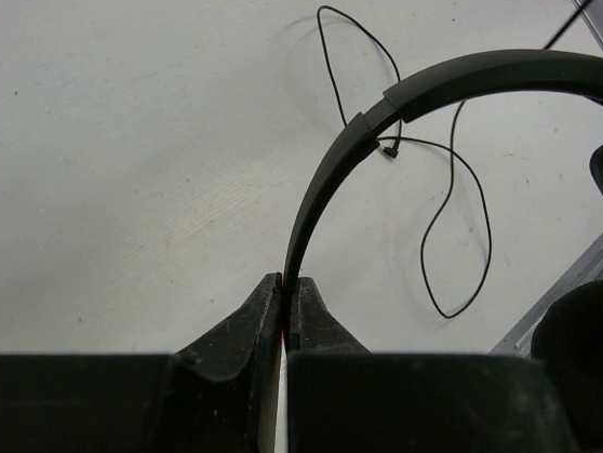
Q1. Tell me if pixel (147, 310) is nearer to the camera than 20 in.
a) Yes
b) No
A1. a

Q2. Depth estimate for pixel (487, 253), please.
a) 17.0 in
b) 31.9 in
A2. a

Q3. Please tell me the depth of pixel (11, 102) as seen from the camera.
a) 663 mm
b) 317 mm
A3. b

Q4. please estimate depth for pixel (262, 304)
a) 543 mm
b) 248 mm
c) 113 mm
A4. c

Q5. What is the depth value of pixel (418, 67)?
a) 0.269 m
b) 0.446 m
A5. b

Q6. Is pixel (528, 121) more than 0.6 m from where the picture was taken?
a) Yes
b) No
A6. b

